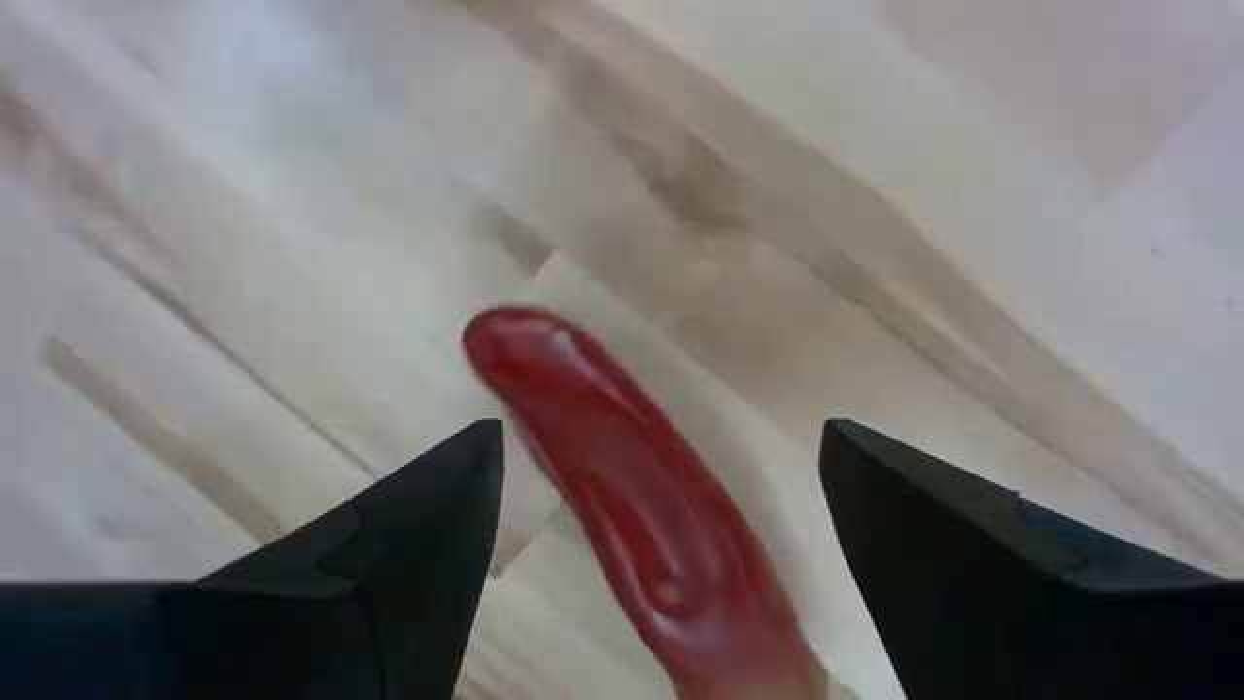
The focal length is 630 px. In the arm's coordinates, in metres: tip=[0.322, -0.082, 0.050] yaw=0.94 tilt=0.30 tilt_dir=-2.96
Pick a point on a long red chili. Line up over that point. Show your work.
Long red chili: pixel (626, 485)
Going straight down, the gripper lands at: (705, 383)
Offset right in the image ~ -0.015 m
Offset up in the image ~ -0.020 m
Image right, in the arm's axes = (cos(yaw), sin(yaw)) = (cos(0.94), sin(0.94)) = (0.590, 0.808)
Image up, in the arm's axes = (-sin(yaw), cos(yaw)) = (-0.808, 0.590)
Move = offset right * image right + offset up * image up = -0.015 * (0.590, 0.808) + (-0.020) * (-0.808, 0.590) = (0.007, -0.024) m
Target = tip + move = (0.322, -0.082) + (0.007, -0.024) = (0.329, -0.106) m
Distance to move = sqrt(0.007**2 + (-0.024)**2) = 0.025 m
Lined up to begin with (within 0.02 m)? 0.025 >= 0.02, so no
